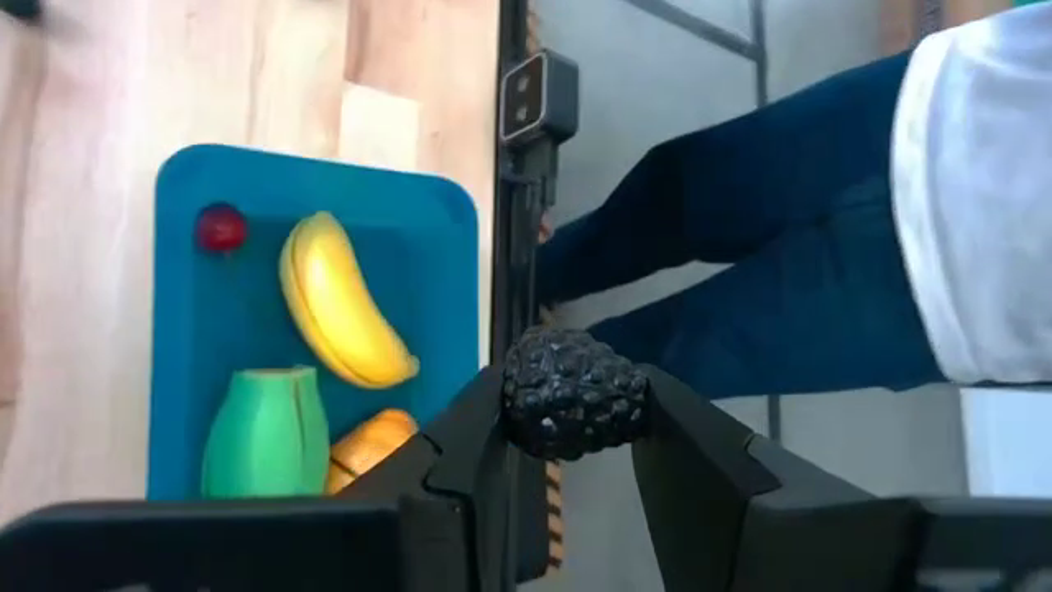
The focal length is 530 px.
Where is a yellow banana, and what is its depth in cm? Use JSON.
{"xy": [337, 305], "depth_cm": 24.9}
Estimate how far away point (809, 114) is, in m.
0.572
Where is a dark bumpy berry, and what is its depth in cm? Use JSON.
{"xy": [574, 387], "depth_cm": 9.2}
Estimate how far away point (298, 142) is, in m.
0.280
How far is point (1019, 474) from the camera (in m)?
2.099
